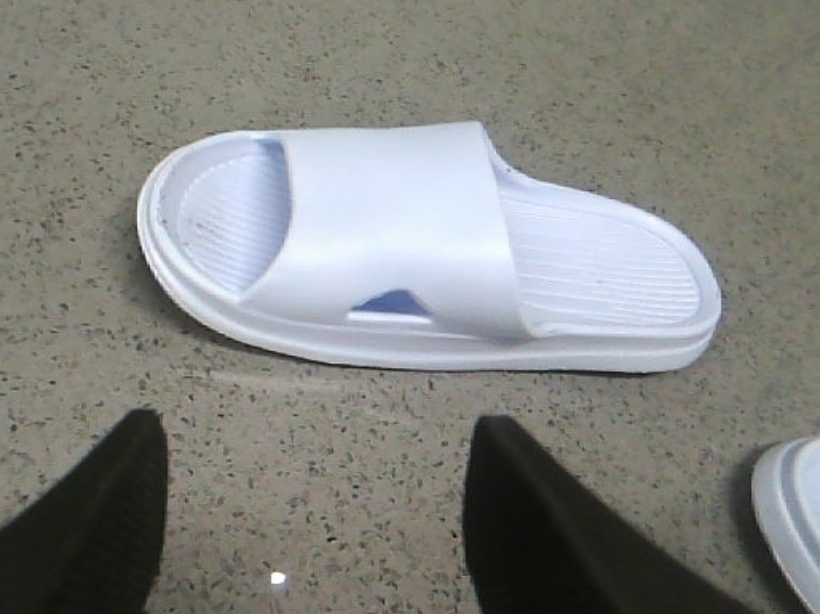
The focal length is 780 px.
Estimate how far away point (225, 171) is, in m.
0.29
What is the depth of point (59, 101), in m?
0.32
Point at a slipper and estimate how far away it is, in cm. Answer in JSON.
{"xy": [396, 247], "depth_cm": 26.4}
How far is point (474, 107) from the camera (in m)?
0.40
